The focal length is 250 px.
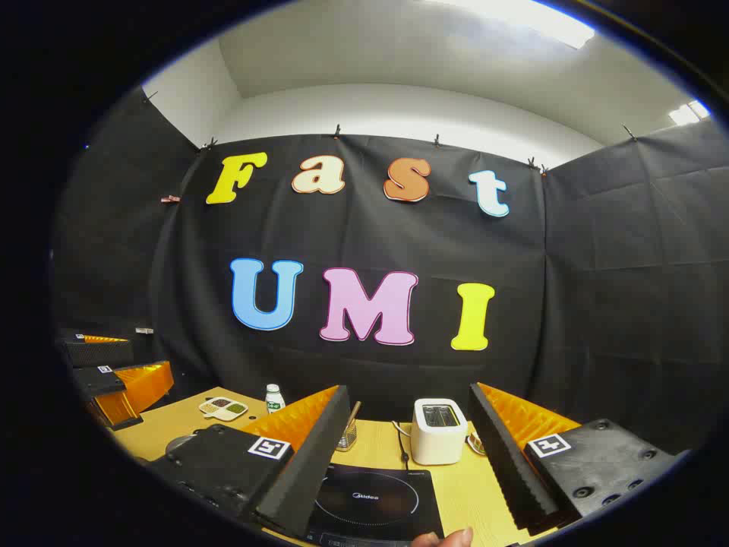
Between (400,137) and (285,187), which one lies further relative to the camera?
(400,137)

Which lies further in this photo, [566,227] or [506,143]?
[506,143]

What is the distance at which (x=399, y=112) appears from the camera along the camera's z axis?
1.393 meters

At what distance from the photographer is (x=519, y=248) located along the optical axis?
0.989 meters

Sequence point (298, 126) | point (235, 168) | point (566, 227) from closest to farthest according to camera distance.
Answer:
point (566, 227), point (235, 168), point (298, 126)

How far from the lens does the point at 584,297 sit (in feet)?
2.339

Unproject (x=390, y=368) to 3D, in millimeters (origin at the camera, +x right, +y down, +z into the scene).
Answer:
(94, 433, 911)

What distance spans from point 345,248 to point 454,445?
0.902m

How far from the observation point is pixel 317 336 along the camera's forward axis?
38.04 inches

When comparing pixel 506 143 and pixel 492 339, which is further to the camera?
pixel 506 143

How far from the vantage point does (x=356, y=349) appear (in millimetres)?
940

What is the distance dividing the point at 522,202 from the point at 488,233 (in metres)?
0.350

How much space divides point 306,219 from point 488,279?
0.873 metres

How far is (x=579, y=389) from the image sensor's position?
0.576 meters

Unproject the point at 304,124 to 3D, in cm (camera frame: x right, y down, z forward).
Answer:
(-44.4, -109.0, 128.1)

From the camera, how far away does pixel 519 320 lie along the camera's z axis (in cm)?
91.2

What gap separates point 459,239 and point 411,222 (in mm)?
231

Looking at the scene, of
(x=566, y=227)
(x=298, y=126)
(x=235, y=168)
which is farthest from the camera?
(x=298, y=126)

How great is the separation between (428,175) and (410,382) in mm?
1102

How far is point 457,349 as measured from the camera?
906 millimetres

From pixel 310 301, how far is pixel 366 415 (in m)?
0.602

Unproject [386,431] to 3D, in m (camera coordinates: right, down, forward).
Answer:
(0.047, 0.605, 0.657)

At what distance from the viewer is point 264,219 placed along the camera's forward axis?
103.2 cm
